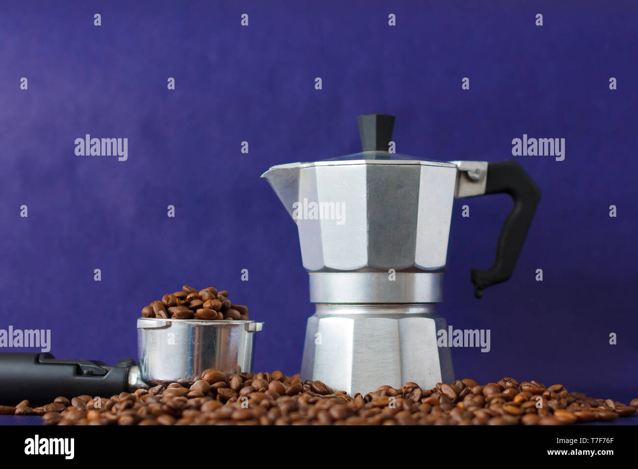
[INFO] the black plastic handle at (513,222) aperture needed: 0.034 metres
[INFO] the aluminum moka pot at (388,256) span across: 0.157 metres
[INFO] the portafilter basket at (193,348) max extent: 0.066 metres
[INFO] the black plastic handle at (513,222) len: 0.086 metres
